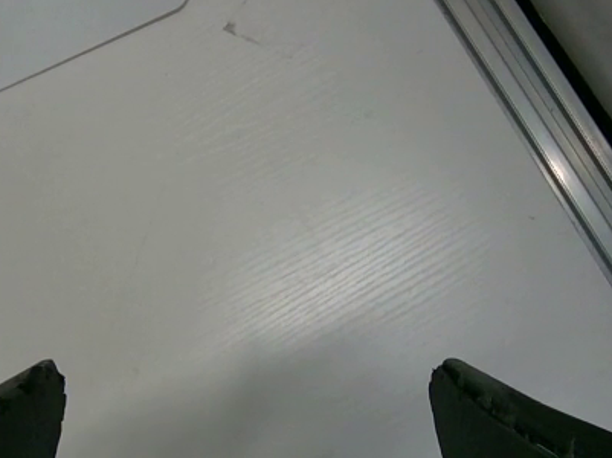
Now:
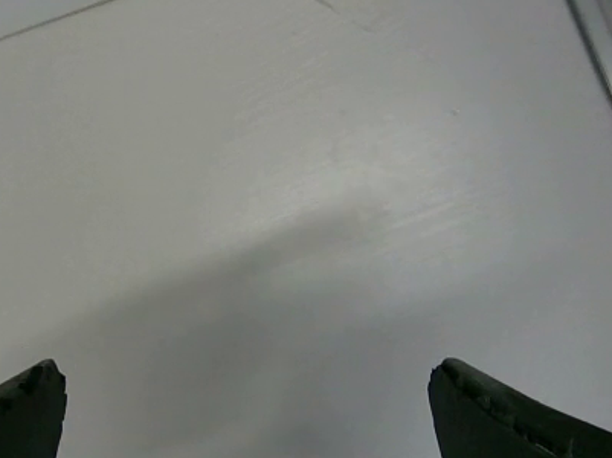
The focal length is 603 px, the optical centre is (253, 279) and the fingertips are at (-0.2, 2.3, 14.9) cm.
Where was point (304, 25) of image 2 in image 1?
[236, 59]
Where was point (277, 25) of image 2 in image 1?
[214, 61]
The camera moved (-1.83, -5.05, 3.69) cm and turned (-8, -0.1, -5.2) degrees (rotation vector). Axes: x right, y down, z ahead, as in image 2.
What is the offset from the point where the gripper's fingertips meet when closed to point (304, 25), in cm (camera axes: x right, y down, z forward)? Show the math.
Same point in image 1: (236, 59)
Lens distortion: small
Without the rotation = (236, 59) rotated by (8, 0.1, 5.2) degrees = (261, -43)
Disparity in y = -43 - 25 = -68 px
Pixels from centre = -43 - 279 = -322 px
Depth = (focal length * move down - pixels from centre * move ahead) / disparity = (603 * (-5.05) - (-322) * 3.69) / (-68) = (-3045.15 - (-1188.18)) / (-68) = -1856.97 / (-68) = 27.3 cm
Right of the camera = (x - centre x) * depth / focal length = (304 - 253) * 27.3 / 603 = 2.3 cm
Down from the camera = (y - centre y) * depth / focal length = (25 - 279) * 27.3 / 603 = -11.5 cm
Offset = (right, down, depth) - fingertips = (2.3, -11.5, 27.3) - (-0.2, 2.3, 14.9) = (2.5, -13.8, 12.4) cm
Would closing now pinch that exact spot? no
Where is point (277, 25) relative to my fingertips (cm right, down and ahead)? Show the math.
Same point in image 1: (214, 61)
Lens distortion: small
Without the rotation = (214, 61) rotated by (8, 0.1, 5.2) degrees = (238, -43)
Disparity in y = -43 - 25 = -68 px
Pixels from centre = -43 - 279 = -322 px
Depth = (focal length * move down - pixels from centre * move ahead) / disparity = (603 * (-5.05) - (-322) * 3.69) / (-68) = (-3045.15 - (-1188.18)) / (-68) = -1856.97 / (-68) = 27.3 cm
Right of the camera = (x - centre x) * depth / focal length = (277 - 253) * 27.3 / 603 = 1.1 cm
Down from the camera = (y - centre y) * depth / focal length = (25 - 279) * 27.3 / 603 = -11.5 cm
Offset = (right, down, depth) - fingertips = (1.1, -11.5, 27.3) - (-0.2, 2.3, 14.9) = (1.3, -13.8, 12.4) cm
Would closing now pinch that exact spot? no
